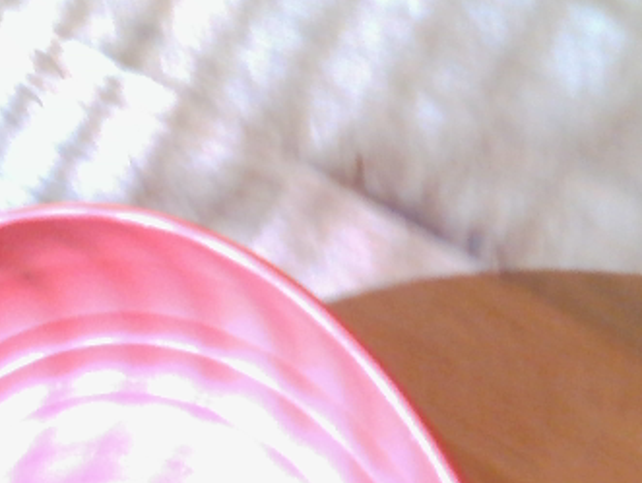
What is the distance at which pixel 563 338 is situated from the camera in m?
0.205

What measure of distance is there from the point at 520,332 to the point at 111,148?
0.319 ft

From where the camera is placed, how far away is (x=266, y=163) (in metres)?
0.235

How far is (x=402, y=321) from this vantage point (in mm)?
216

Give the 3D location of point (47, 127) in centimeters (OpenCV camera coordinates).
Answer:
(-6.1, -2.5, 25.8)

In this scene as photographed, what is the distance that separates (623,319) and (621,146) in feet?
0.102

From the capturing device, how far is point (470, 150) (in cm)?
22.0

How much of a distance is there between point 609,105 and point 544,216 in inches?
0.90

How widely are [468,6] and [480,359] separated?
0.069 m

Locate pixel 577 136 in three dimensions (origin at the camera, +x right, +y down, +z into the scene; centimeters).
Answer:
(4.6, -1.9, 21.4)

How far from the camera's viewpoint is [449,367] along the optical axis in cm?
21.1

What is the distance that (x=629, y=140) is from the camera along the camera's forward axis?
0.690 ft

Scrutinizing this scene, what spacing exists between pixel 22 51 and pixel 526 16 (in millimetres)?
115

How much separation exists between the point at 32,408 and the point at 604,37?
12.3cm

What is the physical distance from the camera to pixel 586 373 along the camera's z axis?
20.2 centimetres

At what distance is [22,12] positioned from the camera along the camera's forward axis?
269mm

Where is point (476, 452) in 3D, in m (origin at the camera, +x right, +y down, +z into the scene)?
(0.027, 0.037, 0.205)

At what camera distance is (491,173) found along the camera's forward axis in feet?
0.714
